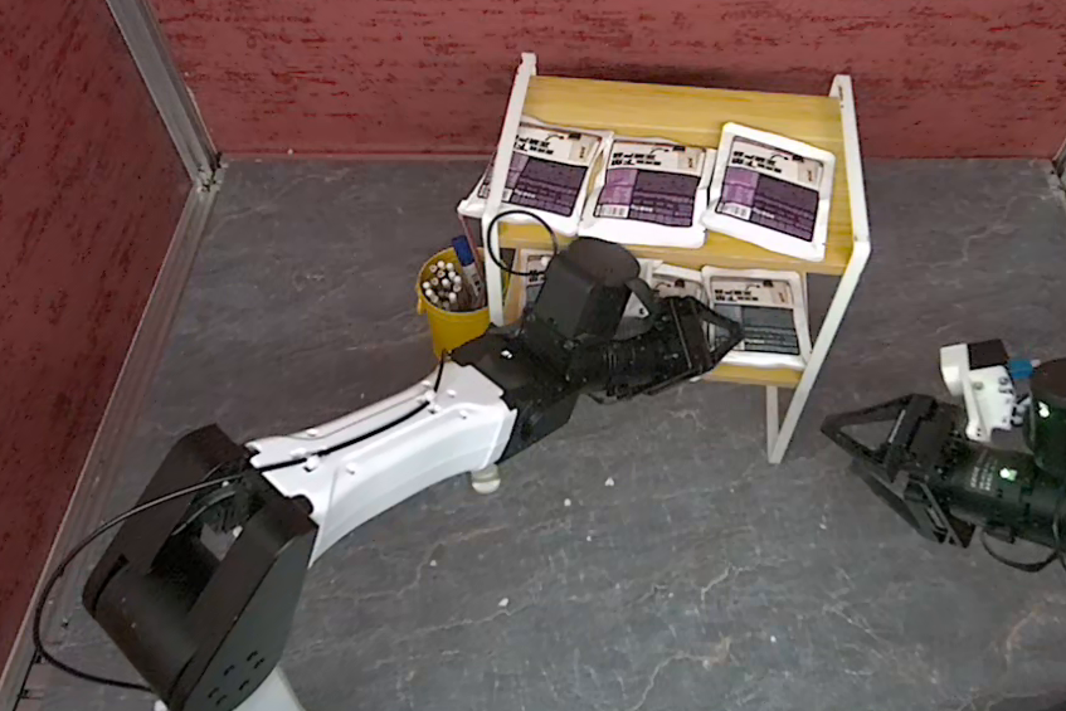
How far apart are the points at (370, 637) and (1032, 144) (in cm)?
103.7
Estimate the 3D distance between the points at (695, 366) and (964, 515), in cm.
22.2
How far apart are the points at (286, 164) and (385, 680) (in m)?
0.694
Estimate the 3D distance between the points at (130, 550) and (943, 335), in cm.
87.8
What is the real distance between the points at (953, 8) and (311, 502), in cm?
92.9
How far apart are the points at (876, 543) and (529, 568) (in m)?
0.345
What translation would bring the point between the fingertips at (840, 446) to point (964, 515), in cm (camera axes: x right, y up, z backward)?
6.4, -3.0, 8.6
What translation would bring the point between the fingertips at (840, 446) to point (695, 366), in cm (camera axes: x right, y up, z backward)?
-11.4, 6.2, -1.0
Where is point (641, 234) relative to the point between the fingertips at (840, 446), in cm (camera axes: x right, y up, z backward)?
-15.8, 16.8, 1.0
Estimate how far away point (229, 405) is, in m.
0.994
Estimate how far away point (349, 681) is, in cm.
82.1
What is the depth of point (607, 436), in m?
0.982
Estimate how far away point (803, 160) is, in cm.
76.4
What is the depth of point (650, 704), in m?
0.812
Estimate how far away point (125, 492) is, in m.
0.938
